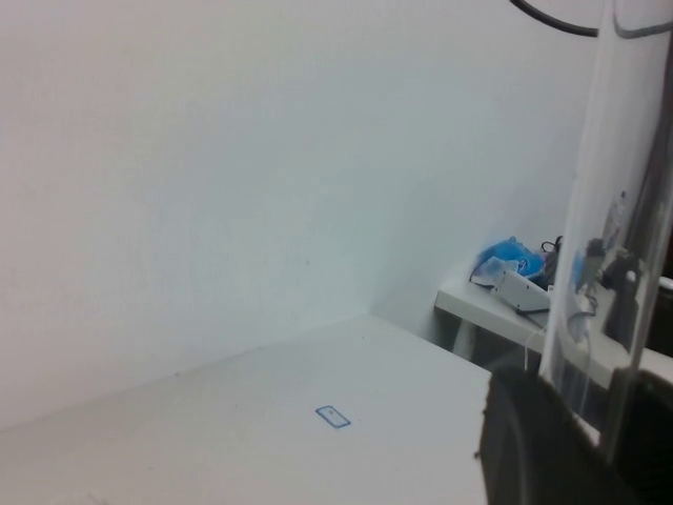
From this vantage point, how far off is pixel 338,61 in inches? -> 24.6 inches.
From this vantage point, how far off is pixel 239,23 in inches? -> 20.6 inches.
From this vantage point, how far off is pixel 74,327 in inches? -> 19.5 inches.
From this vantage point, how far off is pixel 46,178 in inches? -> 17.2 inches.
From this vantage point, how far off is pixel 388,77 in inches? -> 27.3 inches.
